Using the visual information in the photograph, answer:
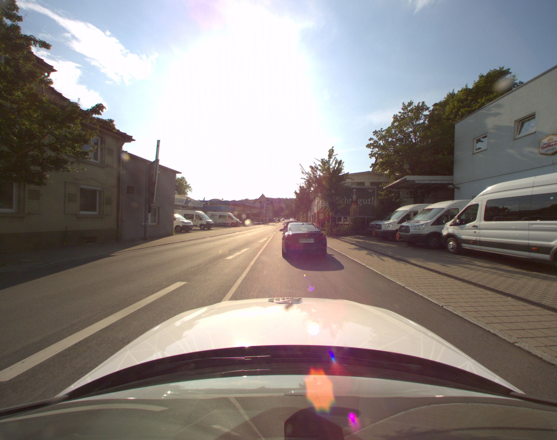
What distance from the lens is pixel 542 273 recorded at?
5.67m

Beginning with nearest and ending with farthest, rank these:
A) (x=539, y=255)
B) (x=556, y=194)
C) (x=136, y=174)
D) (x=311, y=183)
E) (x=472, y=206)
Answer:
1. (x=556, y=194)
2. (x=539, y=255)
3. (x=472, y=206)
4. (x=136, y=174)
5. (x=311, y=183)

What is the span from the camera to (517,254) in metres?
6.22

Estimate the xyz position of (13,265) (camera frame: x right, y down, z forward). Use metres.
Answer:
(-8.60, 1.48, 6.66)

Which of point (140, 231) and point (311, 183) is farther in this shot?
point (311, 183)

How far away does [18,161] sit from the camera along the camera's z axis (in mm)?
6850

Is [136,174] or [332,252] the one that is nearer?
[332,252]

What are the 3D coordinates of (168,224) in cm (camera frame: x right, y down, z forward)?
(-964, 44, 1762)

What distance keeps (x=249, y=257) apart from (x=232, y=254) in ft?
4.00

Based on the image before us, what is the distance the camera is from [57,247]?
9.91 meters

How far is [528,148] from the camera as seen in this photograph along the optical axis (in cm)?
1051

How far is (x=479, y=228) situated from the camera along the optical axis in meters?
7.47

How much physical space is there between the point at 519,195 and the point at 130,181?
1880 centimetres

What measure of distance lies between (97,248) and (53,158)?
4555 millimetres

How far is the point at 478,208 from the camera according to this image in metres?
7.45

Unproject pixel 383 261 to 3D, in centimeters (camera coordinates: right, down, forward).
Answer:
(348, 146, 721)

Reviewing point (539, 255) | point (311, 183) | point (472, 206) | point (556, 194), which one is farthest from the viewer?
point (311, 183)

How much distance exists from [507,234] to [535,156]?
7.41 metres

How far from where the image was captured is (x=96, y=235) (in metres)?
11.8

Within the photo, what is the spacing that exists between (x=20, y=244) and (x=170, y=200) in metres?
9.45

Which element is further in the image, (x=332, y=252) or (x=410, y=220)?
(x=410, y=220)

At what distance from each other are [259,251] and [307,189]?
91.8 ft

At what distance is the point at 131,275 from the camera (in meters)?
5.75
